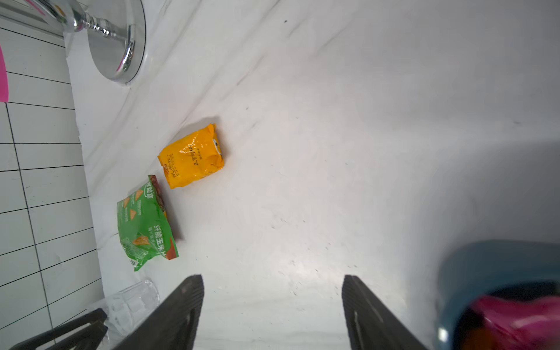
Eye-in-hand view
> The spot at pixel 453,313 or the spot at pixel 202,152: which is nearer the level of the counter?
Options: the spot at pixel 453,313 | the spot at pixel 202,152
the spot at pixel 202,152
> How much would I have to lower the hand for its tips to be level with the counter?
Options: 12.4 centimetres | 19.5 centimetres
12.4 centimetres
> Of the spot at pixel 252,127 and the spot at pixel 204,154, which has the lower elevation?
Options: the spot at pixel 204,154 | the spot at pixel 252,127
the spot at pixel 252,127
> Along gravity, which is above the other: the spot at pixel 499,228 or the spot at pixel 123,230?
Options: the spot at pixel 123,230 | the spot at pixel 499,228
the spot at pixel 123,230
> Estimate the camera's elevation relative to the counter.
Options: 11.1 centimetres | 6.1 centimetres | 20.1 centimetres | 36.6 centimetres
20.1 centimetres
